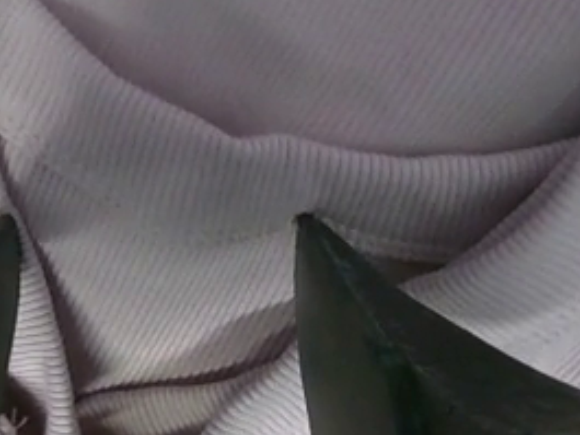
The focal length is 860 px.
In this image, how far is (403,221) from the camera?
0.475 ft

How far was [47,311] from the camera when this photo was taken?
15.1 centimetres

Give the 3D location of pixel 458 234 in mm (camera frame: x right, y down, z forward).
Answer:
(27, 3, 147)

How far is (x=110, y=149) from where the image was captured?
0.137m

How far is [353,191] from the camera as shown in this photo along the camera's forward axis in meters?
0.142

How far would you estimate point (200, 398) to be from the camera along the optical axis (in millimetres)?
166

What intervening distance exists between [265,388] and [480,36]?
7.3cm

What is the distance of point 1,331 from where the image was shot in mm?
131

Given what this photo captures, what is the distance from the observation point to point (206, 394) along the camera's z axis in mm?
166

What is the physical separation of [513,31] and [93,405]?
103mm

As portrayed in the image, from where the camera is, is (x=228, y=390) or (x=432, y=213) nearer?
(x=432, y=213)

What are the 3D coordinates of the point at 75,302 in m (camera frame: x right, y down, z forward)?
(-0.039, 0.015, 0.153)

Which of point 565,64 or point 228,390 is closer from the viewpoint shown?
point 565,64

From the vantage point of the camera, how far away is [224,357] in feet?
0.530

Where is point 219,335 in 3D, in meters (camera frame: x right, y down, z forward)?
(-0.013, 0.021, 0.158)

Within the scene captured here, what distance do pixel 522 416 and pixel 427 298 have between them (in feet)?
0.240

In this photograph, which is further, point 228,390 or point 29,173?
point 228,390

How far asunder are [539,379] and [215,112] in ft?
0.227

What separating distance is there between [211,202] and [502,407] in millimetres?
76

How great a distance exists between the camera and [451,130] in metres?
0.139
